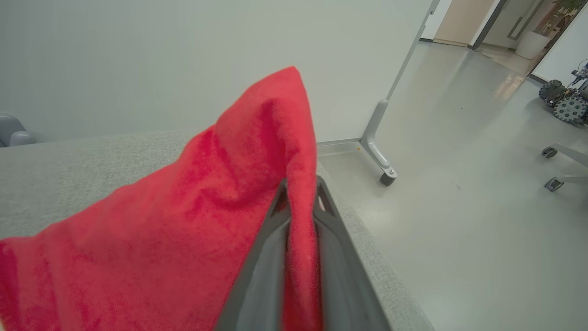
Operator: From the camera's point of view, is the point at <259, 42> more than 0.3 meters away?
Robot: Yes
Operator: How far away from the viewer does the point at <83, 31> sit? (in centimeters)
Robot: 33.9 centimeters
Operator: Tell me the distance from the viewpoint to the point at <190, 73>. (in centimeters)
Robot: 44.2 centimeters
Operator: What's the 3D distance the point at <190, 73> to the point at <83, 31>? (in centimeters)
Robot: 16.7 centimeters
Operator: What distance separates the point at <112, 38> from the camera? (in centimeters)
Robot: 36.0 centimeters
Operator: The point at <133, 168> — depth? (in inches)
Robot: 8.3 inches
